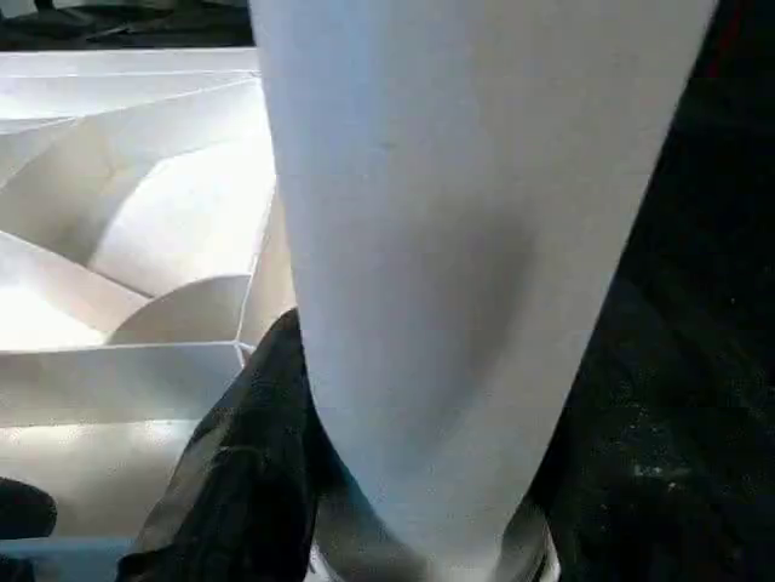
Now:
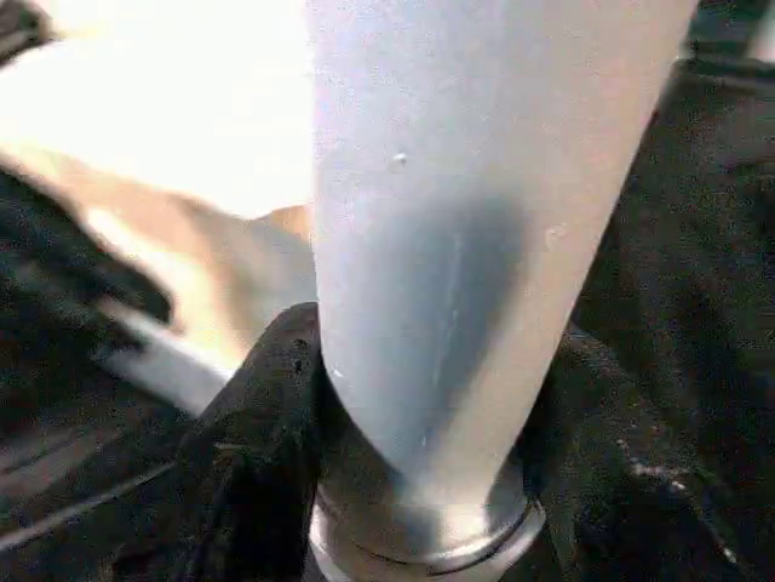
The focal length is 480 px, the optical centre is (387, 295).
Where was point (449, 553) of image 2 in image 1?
out of view
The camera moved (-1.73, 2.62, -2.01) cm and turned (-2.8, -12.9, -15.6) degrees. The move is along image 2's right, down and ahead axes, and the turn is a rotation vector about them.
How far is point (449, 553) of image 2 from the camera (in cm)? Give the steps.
Same point in image 1: out of view, so can't triangulate
Depth ≈ 8.8 cm
